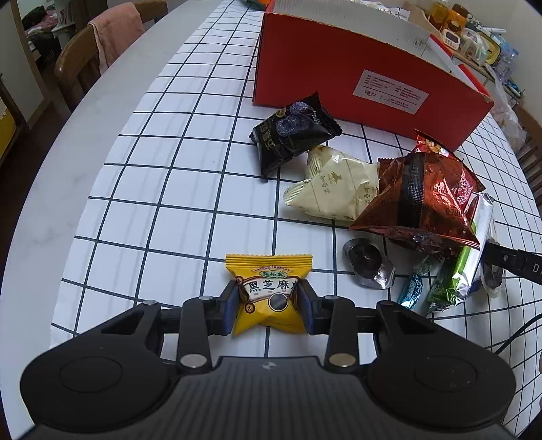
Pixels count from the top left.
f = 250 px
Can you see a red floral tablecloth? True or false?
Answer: false
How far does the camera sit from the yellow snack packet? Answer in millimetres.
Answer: 153 mm
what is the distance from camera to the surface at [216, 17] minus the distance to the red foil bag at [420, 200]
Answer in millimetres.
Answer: 256 mm
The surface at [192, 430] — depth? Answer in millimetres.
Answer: 36 mm
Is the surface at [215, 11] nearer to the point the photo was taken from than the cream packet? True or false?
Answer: false
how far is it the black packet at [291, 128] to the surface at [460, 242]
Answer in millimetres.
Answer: 146 mm
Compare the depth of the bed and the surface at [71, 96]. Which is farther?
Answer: I can't answer that: there isn't a bed in the photo.
